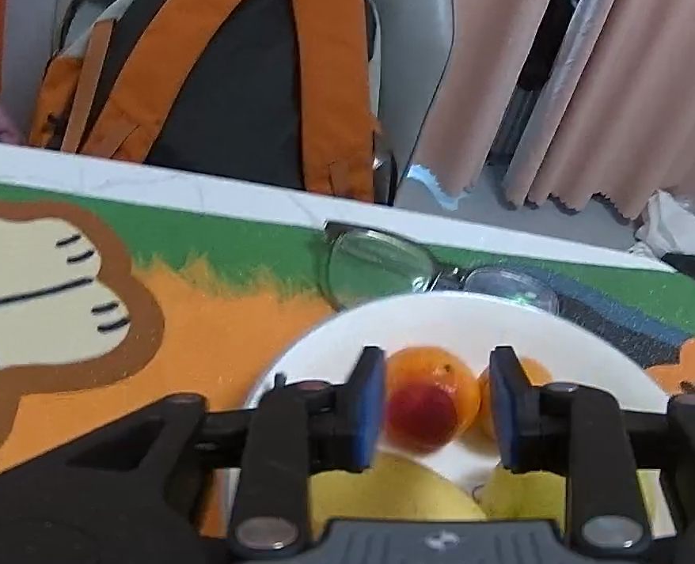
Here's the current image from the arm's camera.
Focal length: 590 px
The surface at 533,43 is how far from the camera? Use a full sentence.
The estimated depth of the surface at 533,43 from the camera is 1.428 m.

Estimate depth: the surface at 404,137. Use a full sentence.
The surface at 404,137 is at a depth of 0.607 m.

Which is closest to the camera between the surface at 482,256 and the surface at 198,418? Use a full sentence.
Comparing the surface at 482,256 and the surface at 198,418, the smaller distance from the camera belongs to the surface at 198,418.

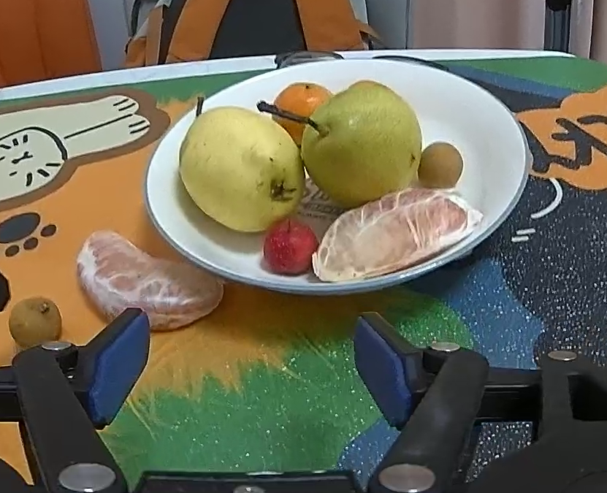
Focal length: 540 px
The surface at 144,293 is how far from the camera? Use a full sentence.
The estimated depth of the surface at 144,293 from the camera is 0.250 m.

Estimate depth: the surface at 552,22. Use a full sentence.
The surface at 552,22 is at a depth of 1.463 m.

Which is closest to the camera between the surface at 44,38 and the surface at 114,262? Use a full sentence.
Comparing the surface at 44,38 and the surface at 114,262, the smaller distance from the camera belongs to the surface at 114,262.

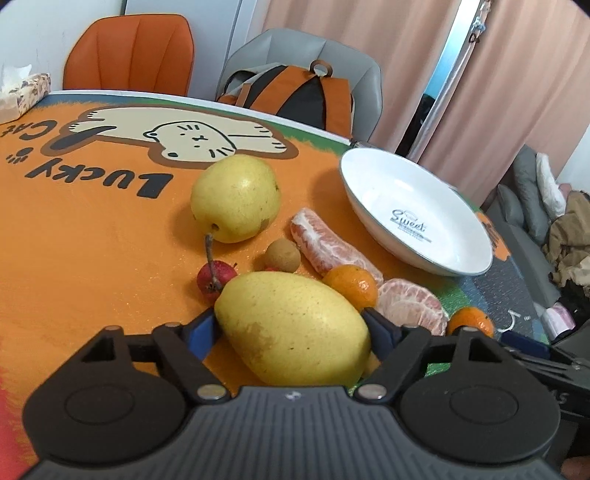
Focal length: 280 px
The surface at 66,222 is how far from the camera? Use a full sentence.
The estimated depth of the surface at 66,222 from the camera is 0.169 m.

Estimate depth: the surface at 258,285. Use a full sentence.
The surface at 258,285 is at a depth of 0.120 m.

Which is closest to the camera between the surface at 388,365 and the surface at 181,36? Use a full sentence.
Comparing the surface at 388,365 and the surface at 181,36, the smaller distance from the camera belongs to the surface at 388,365.

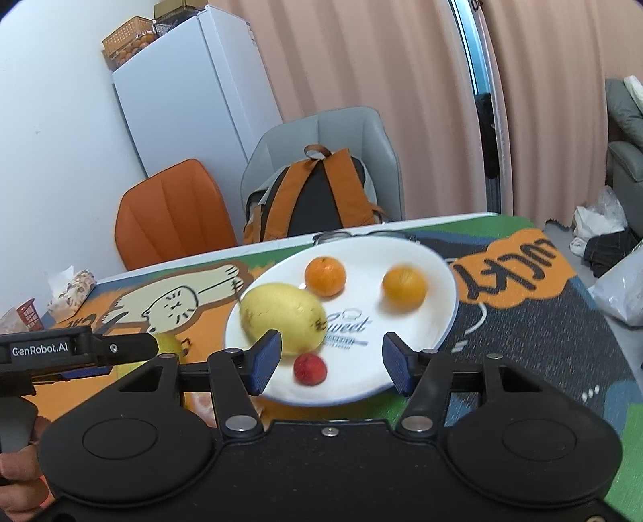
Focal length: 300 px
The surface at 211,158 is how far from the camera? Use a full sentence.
The estimated depth of the surface at 211,158 from the camera is 1.027 m.

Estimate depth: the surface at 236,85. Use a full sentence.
The surface at 236,85 is at a depth of 0.891 m.

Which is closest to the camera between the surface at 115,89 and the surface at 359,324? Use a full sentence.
Comparing the surface at 115,89 and the surface at 359,324, the smaller distance from the camera belongs to the surface at 359,324.

